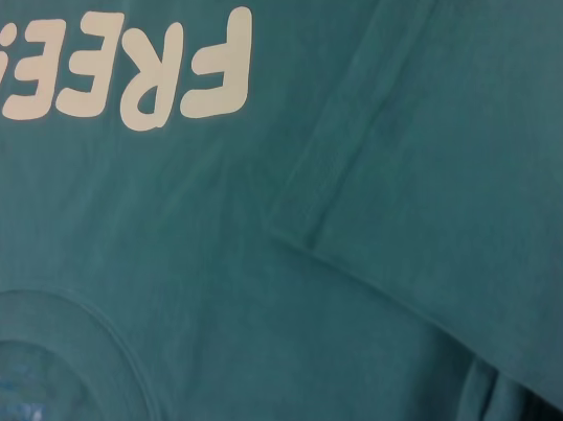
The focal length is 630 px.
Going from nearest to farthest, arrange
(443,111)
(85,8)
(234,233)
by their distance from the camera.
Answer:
(443,111)
(234,233)
(85,8)

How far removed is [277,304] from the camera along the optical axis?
0.783 feet

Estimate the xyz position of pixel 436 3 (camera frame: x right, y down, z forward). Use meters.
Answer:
(0.057, -0.076, 0.232)

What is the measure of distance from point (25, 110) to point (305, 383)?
207mm

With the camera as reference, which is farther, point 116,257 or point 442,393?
point 116,257

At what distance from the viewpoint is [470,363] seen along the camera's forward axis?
20.1cm

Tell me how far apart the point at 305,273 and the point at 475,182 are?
6.9 centimetres

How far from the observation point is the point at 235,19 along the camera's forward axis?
0.907 feet

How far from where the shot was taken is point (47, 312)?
294 millimetres

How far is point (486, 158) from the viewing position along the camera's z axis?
0.210m

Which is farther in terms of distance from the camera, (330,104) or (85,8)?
(85,8)

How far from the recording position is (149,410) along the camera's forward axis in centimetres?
25.6

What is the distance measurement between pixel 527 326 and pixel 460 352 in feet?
0.074

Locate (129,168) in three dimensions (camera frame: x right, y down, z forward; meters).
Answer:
(-0.069, -0.019, 0.288)

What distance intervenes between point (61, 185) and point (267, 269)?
123mm

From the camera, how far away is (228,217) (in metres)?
0.257

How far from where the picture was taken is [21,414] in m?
0.290

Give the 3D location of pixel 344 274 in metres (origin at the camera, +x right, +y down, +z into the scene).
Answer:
(0.023, 0.023, 0.228)

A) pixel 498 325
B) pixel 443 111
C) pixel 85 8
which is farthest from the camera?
pixel 85 8

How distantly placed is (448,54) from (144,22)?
14.9 centimetres

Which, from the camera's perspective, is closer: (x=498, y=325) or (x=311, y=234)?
(x=498, y=325)

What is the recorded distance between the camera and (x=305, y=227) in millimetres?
240

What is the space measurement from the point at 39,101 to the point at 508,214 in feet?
0.778
